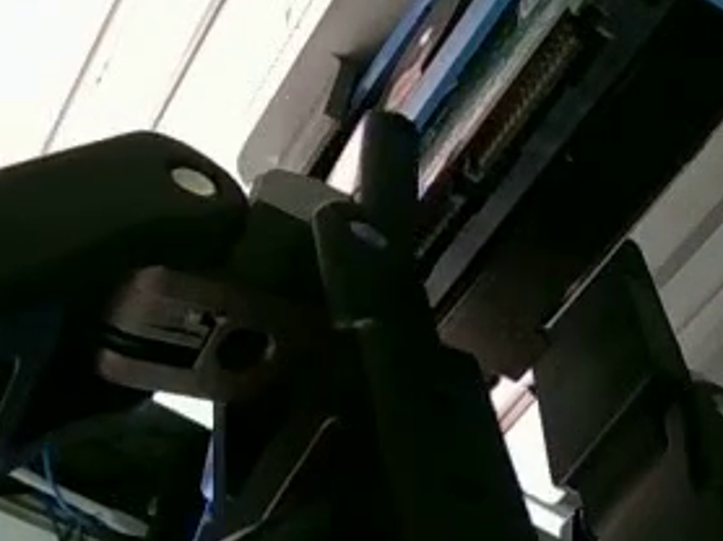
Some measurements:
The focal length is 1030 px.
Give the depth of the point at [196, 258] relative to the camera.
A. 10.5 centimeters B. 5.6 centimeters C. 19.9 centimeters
A. 10.5 centimeters
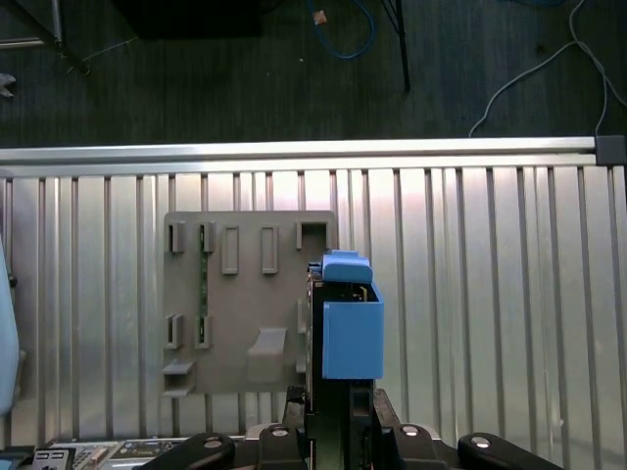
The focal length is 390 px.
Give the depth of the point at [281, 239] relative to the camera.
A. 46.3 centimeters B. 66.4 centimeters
A. 46.3 centimeters
